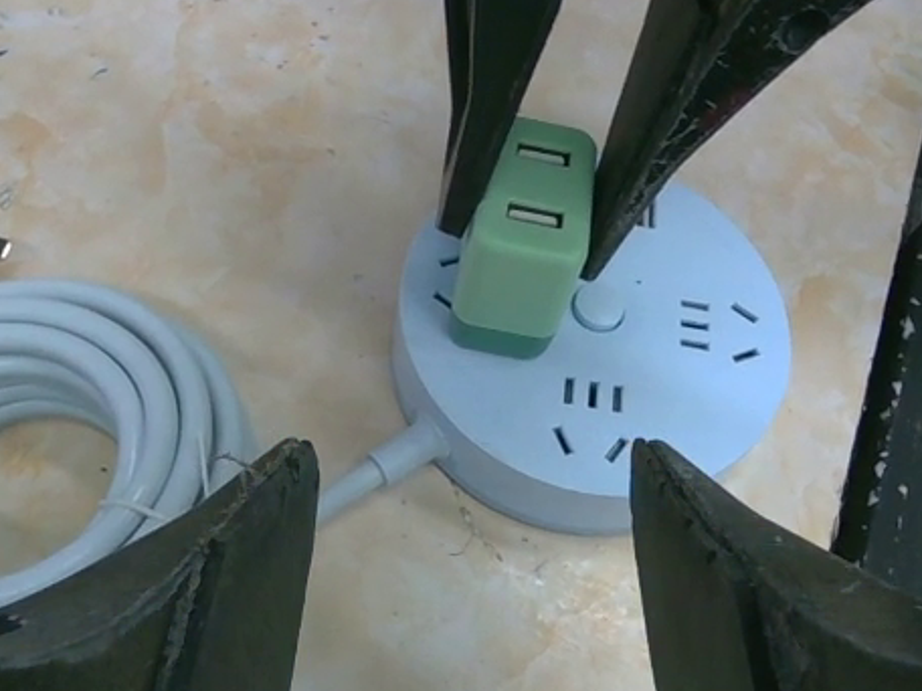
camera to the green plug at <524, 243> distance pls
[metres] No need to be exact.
0.19 m
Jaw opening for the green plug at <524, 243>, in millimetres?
26 mm
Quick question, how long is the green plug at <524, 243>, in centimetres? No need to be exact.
6 cm
